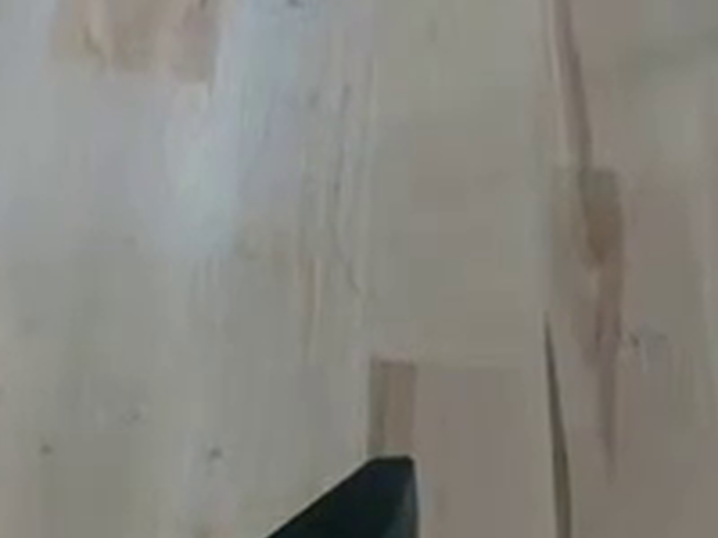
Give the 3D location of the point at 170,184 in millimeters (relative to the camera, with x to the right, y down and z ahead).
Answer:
(-46, -21, 303)

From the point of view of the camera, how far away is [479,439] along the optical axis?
0.272 metres

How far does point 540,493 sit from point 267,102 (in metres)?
0.128

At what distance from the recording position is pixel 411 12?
0.344 metres

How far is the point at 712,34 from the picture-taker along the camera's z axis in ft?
1.158

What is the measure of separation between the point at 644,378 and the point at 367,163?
0.092 metres

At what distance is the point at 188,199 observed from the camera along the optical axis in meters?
0.301

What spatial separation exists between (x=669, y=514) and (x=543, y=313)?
59 mm

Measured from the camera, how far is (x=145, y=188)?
30.2 cm

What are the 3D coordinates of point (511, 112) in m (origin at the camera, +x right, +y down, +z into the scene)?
(0.043, -0.043, 0.327)

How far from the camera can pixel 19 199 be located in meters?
0.296

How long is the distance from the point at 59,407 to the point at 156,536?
0.037 meters

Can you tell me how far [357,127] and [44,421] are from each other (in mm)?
112

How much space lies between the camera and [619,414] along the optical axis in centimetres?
27.9

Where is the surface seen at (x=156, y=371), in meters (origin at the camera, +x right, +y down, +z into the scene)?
(-0.045, 0.024, 0.275)

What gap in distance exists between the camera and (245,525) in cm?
25.6

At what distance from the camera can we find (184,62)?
0.325 meters

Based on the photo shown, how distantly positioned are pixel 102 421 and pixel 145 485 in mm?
18
